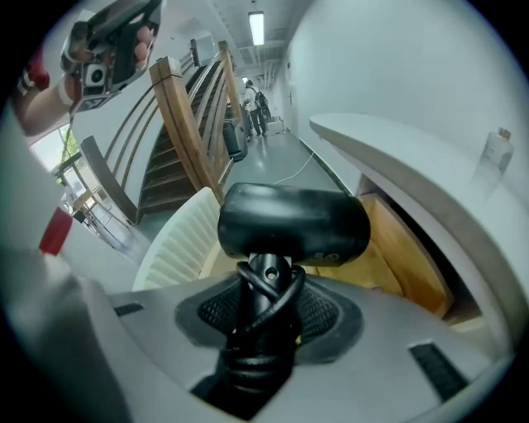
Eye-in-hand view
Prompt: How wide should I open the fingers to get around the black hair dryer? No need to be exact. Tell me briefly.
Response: Around 58 millimetres, I'd say.

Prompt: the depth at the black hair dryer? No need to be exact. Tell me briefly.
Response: Depth: 87 millimetres.

